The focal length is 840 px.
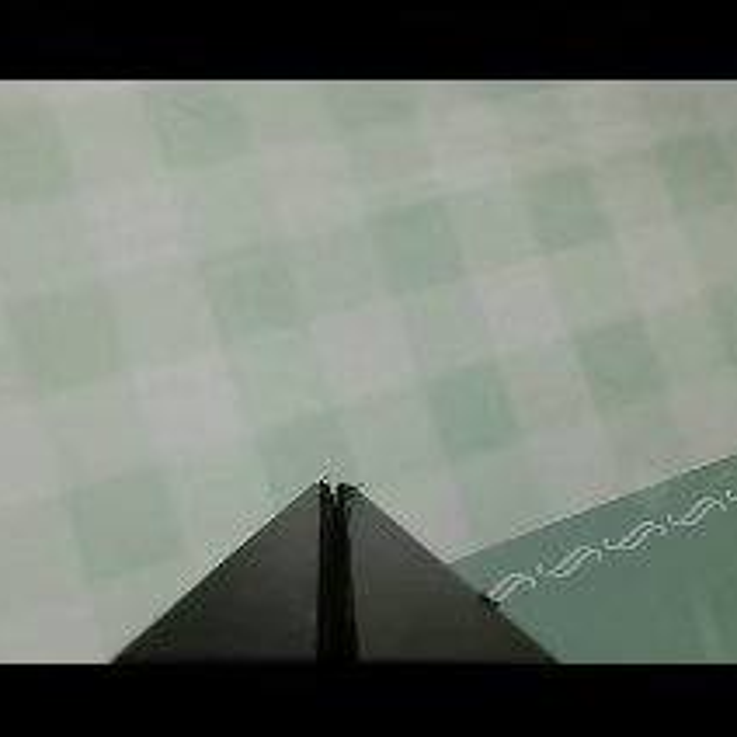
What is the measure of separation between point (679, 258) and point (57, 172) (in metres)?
0.287

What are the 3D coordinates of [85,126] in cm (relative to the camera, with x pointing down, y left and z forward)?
(-10.0, 11.7, 34.3)

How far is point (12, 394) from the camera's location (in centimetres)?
31.8

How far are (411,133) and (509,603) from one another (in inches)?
8.37

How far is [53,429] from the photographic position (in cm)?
31.9

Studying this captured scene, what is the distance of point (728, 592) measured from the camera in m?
0.385

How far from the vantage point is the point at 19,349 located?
0.321 metres

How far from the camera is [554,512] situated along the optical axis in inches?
14.56

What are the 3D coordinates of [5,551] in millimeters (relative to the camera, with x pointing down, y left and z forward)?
(68, 136, 308)

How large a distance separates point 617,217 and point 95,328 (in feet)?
0.805

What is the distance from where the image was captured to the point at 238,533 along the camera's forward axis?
1.089 ft

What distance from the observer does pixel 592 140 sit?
407 mm

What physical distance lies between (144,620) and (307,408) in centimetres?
10.5

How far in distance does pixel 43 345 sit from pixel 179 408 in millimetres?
58

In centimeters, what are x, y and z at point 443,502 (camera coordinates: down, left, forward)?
(5.7, -3.2, 35.7)

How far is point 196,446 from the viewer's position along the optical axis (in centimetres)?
33.3

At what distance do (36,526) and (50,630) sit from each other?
0.039 metres

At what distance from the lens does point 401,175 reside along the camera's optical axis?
0.377m
